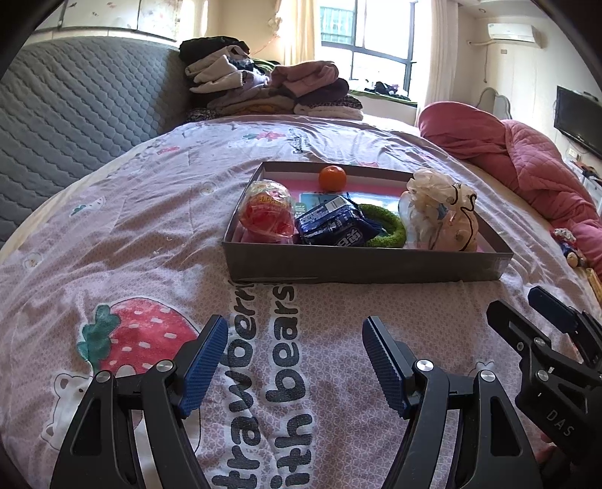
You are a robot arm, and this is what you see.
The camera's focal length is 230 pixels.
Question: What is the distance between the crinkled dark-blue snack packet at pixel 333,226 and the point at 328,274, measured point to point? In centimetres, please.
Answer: 3.9 cm

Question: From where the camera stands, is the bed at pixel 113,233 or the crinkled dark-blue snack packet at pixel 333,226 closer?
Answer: The crinkled dark-blue snack packet

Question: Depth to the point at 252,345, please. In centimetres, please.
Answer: 13.8 cm

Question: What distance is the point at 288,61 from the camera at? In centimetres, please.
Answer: 188.7 cm

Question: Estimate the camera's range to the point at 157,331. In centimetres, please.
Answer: 13.3 cm

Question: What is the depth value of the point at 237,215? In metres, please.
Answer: 0.213 m

